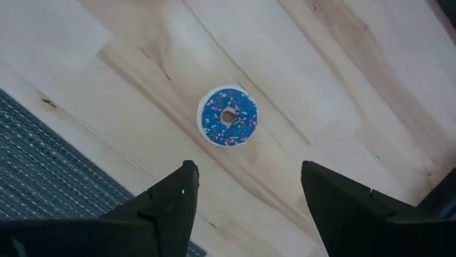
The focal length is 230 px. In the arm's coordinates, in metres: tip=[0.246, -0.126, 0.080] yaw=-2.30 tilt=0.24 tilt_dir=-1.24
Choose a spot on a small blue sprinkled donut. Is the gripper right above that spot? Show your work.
Small blue sprinkled donut: at (228, 116)
Spot straight below the gripper: (231, 139)
Gap right in the image ≈ -0.003 m
Gap up in the image ≈ 0.018 m
Image right, in the arm's axes = (cos(yaw), sin(yaw)) = (cos(-2.30), sin(-2.30)) = (-0.666, -0.746)
Image up, in the arm's axes = (-sin(yaw), cos(yaw)) = (0.746, -0.666)
Move = gap right * image right + gap up * image up = -0.003 * (-0.666, -0.746) + 0.018 * (0.746, -0.666) = (0.015, -0.010) m
Goal = tip + move = (0.246, -0.126) + (0.015, -0.010) = (0.261, -0.136) m
Length of the move = sqrt(0.015^2 + (-0.010)^2) = 0.018 m
Lined up (within 0.02 m)? 0.018 < 0.02, so yes
